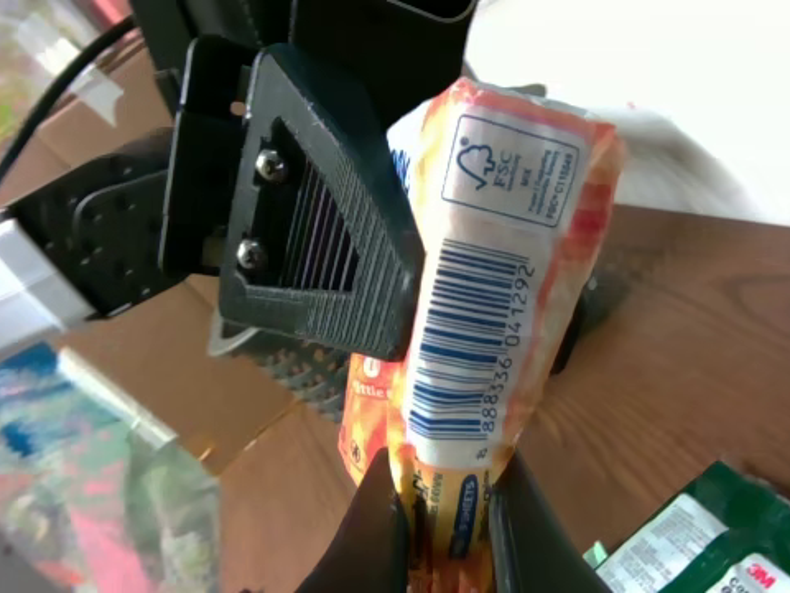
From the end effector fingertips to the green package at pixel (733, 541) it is 343 mm.
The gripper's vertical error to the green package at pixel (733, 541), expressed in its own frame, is 220 mm down.
